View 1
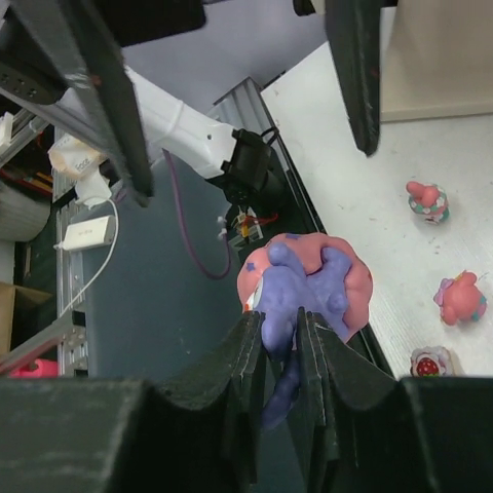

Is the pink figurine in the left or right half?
right
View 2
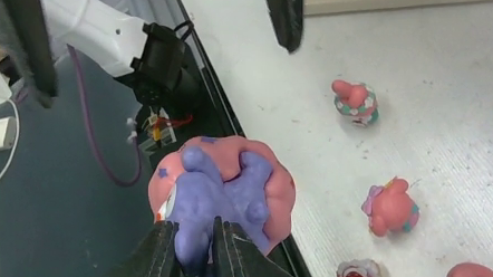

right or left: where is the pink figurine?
right
